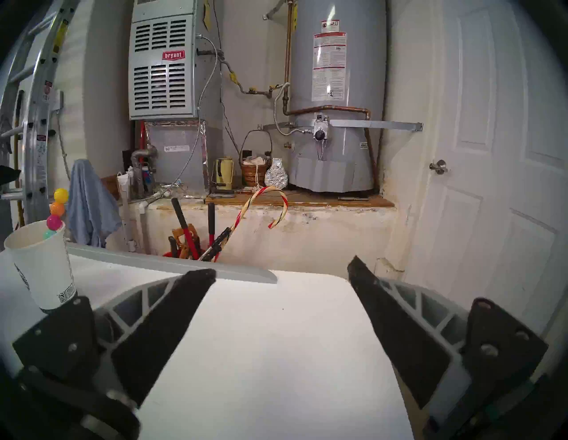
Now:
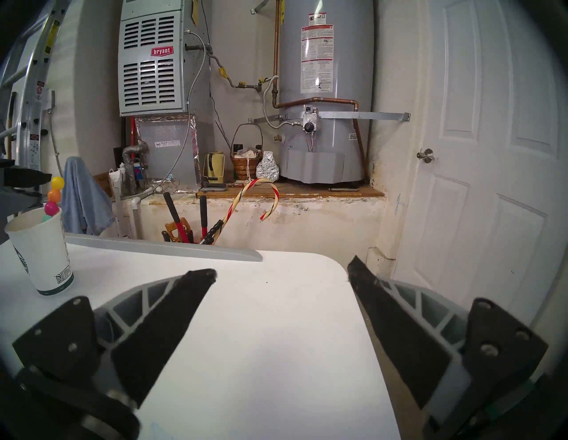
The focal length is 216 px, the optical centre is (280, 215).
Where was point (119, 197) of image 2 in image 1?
[126, 201]
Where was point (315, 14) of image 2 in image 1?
[328, 21]
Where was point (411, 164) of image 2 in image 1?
[422, 175]
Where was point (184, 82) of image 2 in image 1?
[195, 87]
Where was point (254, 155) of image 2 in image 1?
[263, 162]
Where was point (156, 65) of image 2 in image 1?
[167, 69]
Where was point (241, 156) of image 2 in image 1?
[250, 162]
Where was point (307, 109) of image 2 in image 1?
[318, 117]
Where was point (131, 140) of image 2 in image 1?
[140, 144]
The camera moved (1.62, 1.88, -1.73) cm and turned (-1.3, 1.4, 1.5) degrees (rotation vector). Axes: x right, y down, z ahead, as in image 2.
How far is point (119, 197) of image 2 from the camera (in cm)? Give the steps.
Match in image 1: (126, 201)
Lens distortion: too large to triangulate
Depth by eye ≈ 112.7 cm
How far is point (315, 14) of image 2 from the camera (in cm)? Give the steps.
Match in image 1: (328, 21)
Lens distortion: too large to triangulate
Depth by eye ≈ 103.2 cm
